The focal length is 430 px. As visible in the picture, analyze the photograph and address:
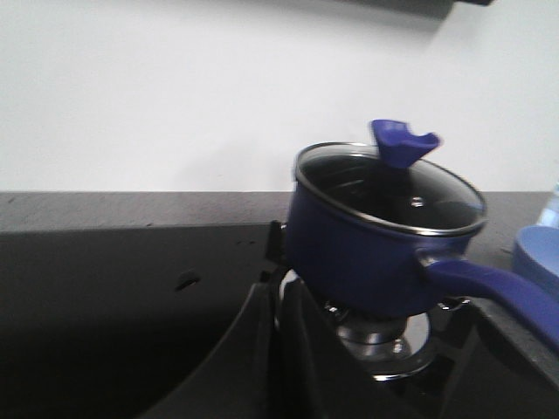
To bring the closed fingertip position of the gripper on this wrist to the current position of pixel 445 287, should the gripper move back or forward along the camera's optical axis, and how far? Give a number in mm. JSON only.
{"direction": "forward", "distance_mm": 170}

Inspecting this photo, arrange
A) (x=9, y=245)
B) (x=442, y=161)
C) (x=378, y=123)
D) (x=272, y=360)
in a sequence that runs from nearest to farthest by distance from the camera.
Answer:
(x=272, y=360) < (x=378, y=123) < (x=9, y=245) < (x=442, y=161)

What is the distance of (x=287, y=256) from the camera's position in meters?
0.40

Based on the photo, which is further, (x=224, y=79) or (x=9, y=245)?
(x=224, y=79)

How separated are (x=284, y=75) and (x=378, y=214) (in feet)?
1.09

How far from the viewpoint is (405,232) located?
30.1 cm

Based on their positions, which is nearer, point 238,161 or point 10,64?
point 10,64

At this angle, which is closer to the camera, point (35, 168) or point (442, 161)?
point (35, 168)

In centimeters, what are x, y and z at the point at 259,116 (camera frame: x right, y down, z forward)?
(-2.8, -10.5, 59.8)

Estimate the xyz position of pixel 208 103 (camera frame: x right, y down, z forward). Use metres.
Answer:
(-0.094, -0.116, 0.564)

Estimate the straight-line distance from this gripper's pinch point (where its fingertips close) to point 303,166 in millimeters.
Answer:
272

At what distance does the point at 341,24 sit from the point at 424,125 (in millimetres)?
229

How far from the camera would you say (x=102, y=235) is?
490 mm

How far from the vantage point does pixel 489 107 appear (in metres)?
0.73

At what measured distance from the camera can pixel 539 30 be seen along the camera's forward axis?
0.69 metres

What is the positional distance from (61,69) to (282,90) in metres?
0.27

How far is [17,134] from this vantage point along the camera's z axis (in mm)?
507

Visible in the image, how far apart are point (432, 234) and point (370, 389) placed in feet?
0.83

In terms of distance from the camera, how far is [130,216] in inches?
21.04

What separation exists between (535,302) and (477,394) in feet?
0.59

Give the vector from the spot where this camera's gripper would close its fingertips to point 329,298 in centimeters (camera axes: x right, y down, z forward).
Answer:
(4.1, 5.4, 23.7)

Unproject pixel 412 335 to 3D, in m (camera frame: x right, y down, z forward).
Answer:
(0.123, 0.133, 0.403)

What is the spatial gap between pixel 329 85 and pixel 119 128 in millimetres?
291

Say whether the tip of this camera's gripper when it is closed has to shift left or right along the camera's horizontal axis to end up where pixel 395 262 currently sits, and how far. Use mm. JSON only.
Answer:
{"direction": "right", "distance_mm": 84}

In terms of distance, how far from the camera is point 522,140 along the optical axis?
79.6 cm

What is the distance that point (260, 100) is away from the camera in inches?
23.12

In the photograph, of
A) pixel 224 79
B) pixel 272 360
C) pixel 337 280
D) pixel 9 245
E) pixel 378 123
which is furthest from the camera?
pixel 224 79
